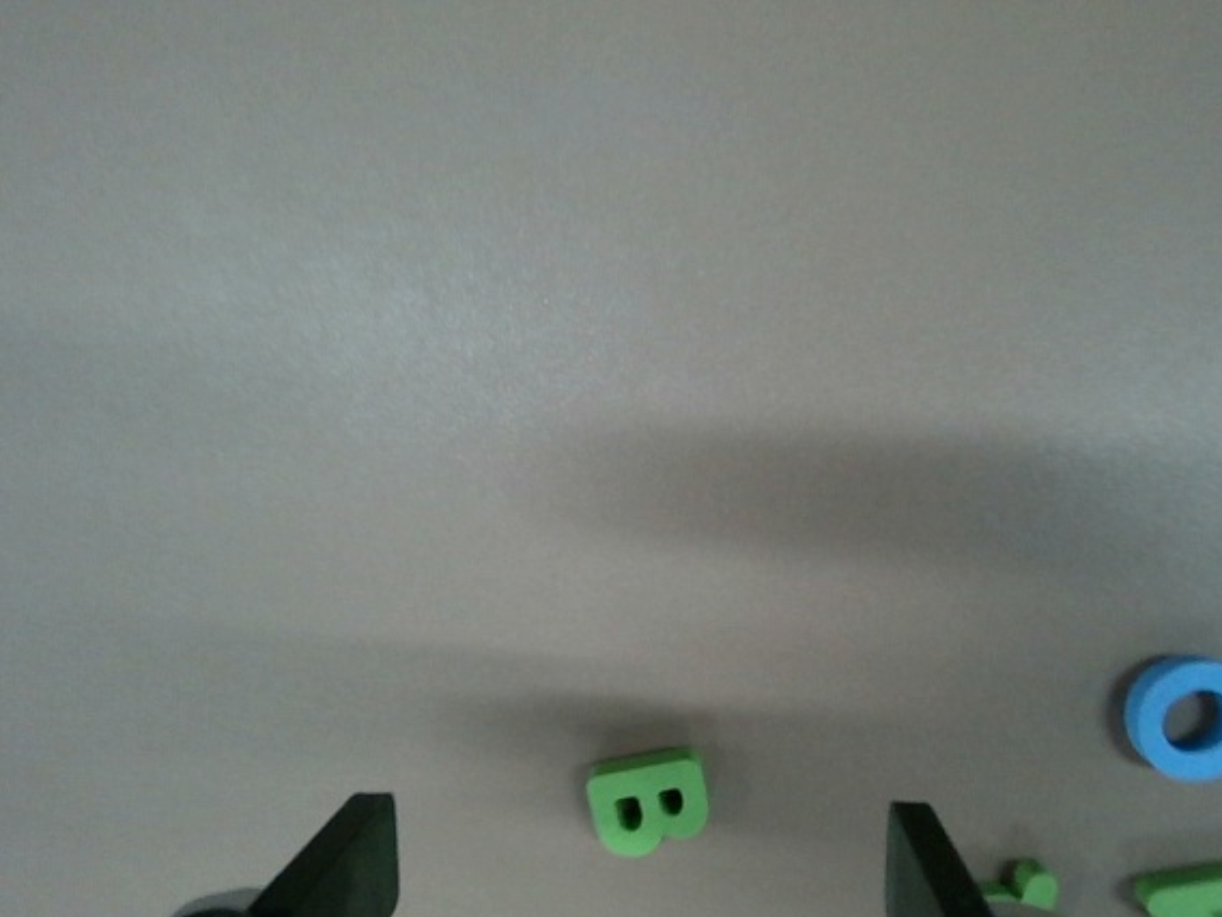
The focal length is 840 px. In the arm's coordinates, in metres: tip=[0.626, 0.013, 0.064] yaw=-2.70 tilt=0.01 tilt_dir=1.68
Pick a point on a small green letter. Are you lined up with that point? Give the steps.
Small green letter: pixel (648, 797)
Where the gripper would land: (659, 728)
Error right in the image ~ -0.003 m
Error up in the image ~ -0.018 m
Image right, in the arm's axes = (cos(yaw), sin(yaw)) = (cos(-2.70), sin(-2.70)) = (-0.904, -0.427)
Image up, in the arm's axes = (-sin(yaw), cos(yaw)) = (0.427, -0.904)
Move = error right * image right + error up * image up = -0.003 * (-0.904, -0.427) + (-0.018) * (0.427, -0.904) = (-0.005, 0.018) m
Goal = tip + move = (0.626, 0.013) + (-0.005, 0.018) = (0.621, 0.031) m
Length of the move = sqrt((-0.005)**2 + 0.018**2) = 0.019 m
Lined up (within 0.02 m)? 0.019 < 0.02, so yes
